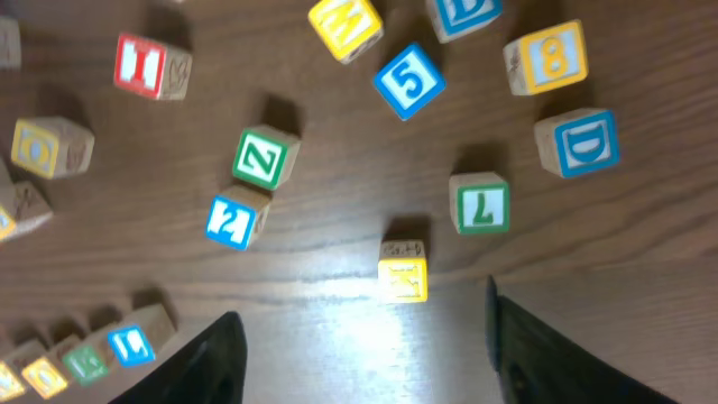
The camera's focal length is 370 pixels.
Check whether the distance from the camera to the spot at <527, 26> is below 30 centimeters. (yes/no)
Yes
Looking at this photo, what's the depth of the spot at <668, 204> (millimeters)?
231
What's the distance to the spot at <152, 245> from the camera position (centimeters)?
28.0
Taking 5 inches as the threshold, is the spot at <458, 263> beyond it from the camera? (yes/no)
Yes
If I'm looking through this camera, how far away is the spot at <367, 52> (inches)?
8.9
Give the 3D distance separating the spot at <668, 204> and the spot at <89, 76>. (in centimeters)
39.5
